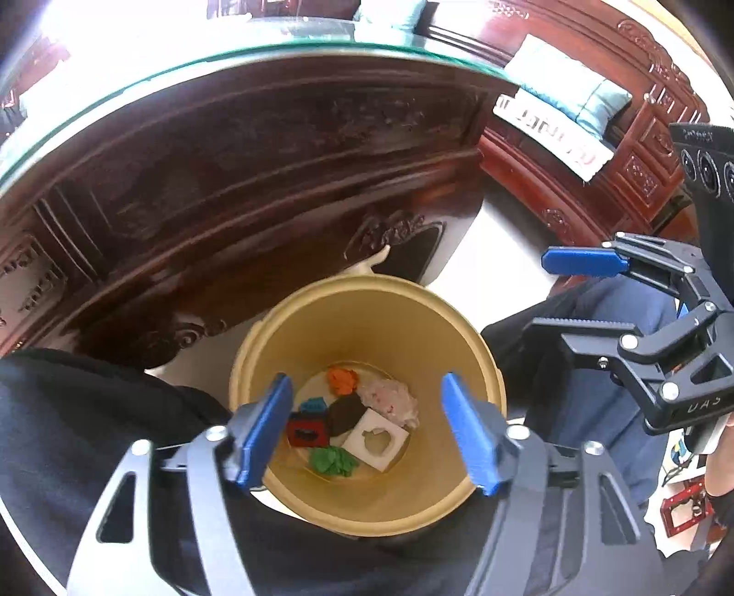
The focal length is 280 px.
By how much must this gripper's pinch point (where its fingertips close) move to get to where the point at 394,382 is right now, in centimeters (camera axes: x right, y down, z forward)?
(4.5, 10.0, 35.5)

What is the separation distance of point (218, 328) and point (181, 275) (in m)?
0.082

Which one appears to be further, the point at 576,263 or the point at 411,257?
the point at 411,257

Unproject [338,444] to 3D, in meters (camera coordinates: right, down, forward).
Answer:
(-0.053, 0.239, 0.447)

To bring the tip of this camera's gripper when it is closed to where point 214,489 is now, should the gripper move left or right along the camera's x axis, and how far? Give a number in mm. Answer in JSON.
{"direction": "left", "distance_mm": 37}

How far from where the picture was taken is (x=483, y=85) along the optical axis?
0.220 m

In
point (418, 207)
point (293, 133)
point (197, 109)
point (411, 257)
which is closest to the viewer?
point (197, 109)

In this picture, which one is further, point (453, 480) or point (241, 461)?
point (453, 480)

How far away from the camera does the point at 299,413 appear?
0.463 metres

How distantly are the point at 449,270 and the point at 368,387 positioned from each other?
37.3 cm

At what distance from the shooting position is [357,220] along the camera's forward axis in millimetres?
300

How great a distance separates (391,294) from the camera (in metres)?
0.339

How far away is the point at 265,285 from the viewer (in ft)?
0.906

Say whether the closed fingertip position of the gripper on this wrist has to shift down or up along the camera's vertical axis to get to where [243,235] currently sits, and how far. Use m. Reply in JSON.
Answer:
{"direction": "up", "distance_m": 0.096}

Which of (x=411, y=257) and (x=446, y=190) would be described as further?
(x=411, y=257)

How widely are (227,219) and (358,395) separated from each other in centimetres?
38.0

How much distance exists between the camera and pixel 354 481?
1.346 ft

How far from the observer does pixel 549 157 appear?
53.8 centimetres

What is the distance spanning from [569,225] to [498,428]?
0.748 m

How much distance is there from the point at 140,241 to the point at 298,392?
390 mm

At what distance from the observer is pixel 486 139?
660mm

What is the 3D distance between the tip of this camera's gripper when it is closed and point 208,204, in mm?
175

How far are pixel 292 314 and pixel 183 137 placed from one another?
213 mm

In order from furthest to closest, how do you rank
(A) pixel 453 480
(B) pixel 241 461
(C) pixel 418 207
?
(C) pixel 418 207
(A) pixel 453 480
(B) pixel 241 461

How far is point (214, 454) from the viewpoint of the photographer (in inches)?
2.48

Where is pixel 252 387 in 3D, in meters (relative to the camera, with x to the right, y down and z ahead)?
(-0.117, 0.081, 0.259)

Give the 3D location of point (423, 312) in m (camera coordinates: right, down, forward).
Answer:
(0.068, 0.008, 0.348)
